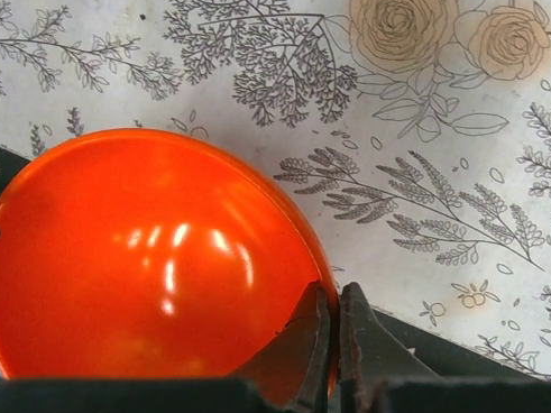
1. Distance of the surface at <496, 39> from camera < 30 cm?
yep
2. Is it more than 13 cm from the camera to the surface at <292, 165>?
yep
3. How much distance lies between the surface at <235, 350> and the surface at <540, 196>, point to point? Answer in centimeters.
roughly 12.6 cm
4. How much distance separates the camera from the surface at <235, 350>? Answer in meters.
roughly 0.168 m
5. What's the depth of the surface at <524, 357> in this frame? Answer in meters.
roughly 0.181 m
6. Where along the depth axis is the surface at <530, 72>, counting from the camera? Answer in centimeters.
roughly 17.0 cm
